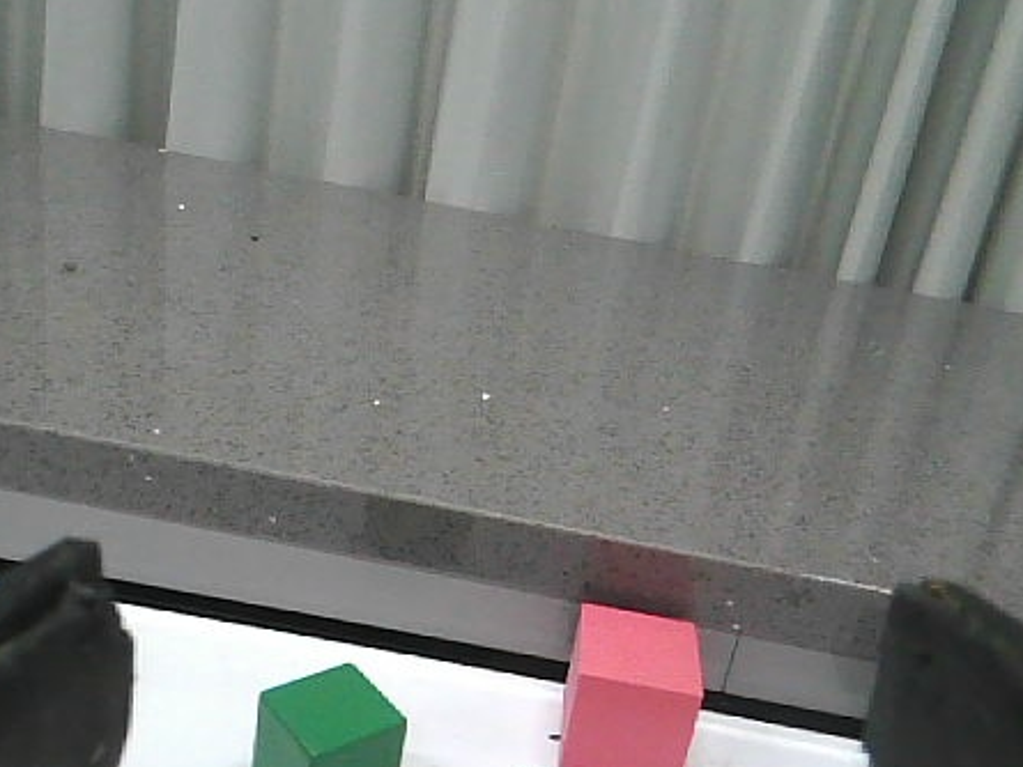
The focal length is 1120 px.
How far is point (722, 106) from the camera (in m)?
1.148
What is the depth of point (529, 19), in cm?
111.4
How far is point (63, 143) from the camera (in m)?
1.140
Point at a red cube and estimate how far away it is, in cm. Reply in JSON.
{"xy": [635, 685], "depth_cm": 52.8}
